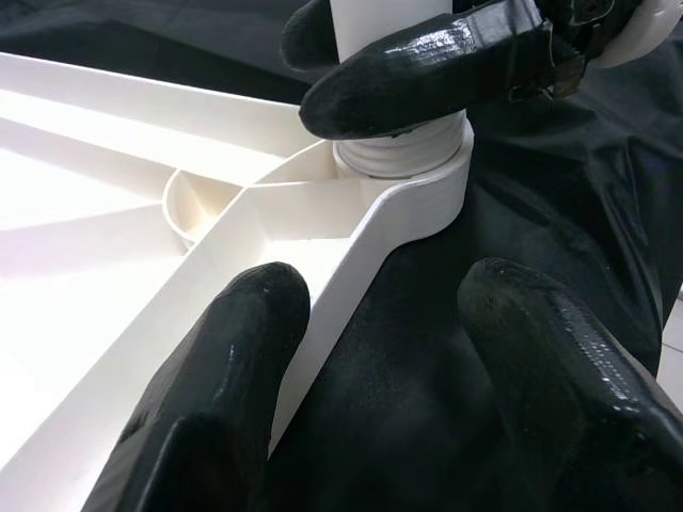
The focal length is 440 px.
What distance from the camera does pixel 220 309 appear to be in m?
0.072

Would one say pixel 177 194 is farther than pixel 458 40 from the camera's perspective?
Yes

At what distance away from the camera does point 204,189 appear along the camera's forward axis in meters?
0.168

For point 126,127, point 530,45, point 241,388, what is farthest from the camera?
point 126,127

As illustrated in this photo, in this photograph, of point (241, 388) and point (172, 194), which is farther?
point (172, 194)

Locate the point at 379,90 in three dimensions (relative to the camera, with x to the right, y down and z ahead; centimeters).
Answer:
(0.8, -4.1, 10.9)

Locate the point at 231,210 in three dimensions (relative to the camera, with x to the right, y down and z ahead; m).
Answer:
(-0.039, -0.015, 0.148)

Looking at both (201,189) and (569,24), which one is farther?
(201,189)

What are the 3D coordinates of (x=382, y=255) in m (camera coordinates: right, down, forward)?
(0.013, 0.000, 0.158)

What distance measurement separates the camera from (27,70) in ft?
0.852

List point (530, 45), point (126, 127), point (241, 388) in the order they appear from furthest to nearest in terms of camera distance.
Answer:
point (126, 127) > point (530, 45) > point (241, 388)

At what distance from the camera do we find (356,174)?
0.494 ft

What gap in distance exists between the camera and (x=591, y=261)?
16.1 centimetres

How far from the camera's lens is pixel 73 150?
21.6 cm

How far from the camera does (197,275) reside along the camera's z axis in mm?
136

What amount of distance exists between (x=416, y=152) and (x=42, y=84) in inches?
9.76

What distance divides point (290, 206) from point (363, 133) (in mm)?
49

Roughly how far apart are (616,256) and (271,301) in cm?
14.2

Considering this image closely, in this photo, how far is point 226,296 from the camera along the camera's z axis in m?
0.078

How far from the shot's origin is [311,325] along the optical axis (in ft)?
0.385

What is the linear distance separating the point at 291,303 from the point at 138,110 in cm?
19.4

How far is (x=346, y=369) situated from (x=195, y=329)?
7.7 centimetres
